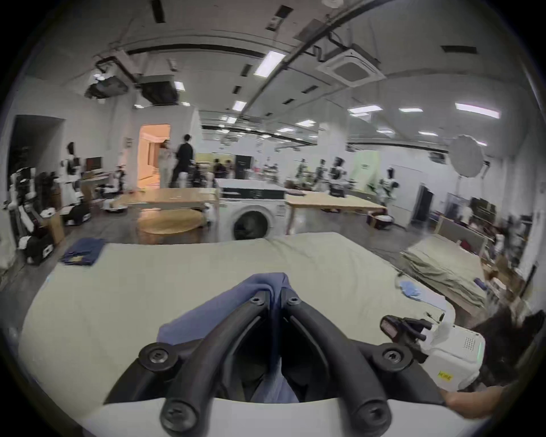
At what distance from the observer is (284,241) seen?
1.04 meters

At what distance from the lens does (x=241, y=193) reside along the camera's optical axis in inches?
49.76

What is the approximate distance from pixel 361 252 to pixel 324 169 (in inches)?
190.81

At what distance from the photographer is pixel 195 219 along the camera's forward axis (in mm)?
1566

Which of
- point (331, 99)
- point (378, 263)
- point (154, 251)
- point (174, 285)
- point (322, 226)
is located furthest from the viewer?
point (331, 99)

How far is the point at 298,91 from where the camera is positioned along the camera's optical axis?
6518 millimetres

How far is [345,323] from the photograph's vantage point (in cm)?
45.4

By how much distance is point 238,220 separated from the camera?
1.36 m

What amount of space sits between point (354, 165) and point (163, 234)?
566.5 cm

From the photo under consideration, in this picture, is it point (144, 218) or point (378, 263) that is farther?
point (144, 218)

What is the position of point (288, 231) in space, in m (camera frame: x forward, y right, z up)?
(1.627, 0.156, -0.128)

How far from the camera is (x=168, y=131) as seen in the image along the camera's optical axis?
447.3 centimetres

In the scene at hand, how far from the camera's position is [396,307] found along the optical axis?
19.83 inches

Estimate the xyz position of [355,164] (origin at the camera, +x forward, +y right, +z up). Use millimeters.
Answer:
(4898, 2830, 1888)

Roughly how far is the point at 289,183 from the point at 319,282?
6671 millimetres

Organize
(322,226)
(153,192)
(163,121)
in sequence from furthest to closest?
(163,121), (322,226), (153,192)

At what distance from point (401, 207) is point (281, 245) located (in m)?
4.73

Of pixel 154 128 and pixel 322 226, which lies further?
pixel 154 128

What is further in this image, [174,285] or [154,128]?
[154,128]

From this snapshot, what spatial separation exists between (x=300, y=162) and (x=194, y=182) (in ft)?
17.87

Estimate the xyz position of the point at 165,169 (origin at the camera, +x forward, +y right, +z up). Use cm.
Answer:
(364.2, -291.8, 134.7)

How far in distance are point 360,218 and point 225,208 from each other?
4.23 meters

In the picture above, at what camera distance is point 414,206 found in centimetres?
351.1
